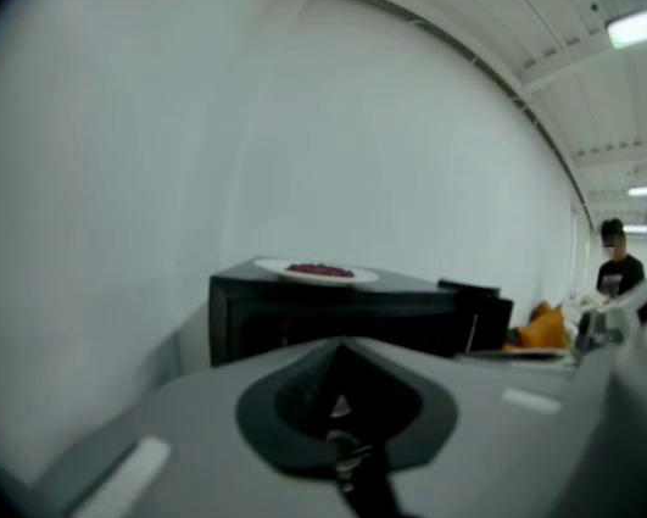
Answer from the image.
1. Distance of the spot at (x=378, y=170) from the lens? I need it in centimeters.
Measured from the camera, the spot at (x=378, y=170) is 60.0 centimeters away.
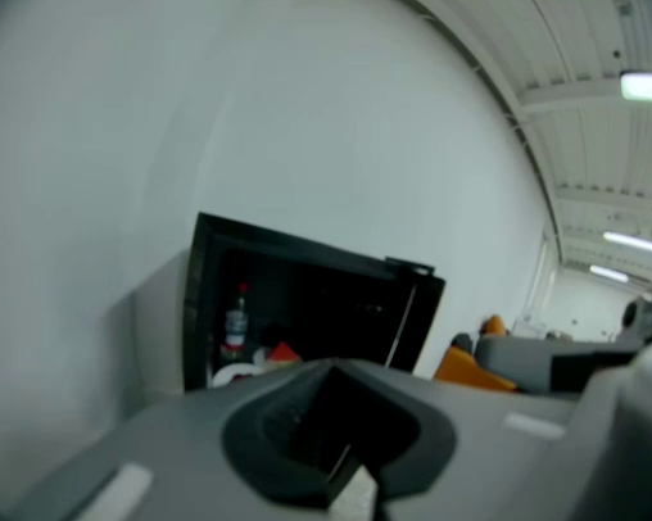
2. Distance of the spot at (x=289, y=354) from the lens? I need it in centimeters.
Measured from the camera, the spot at (x=289, y=354) is 53.0 centimeters away.
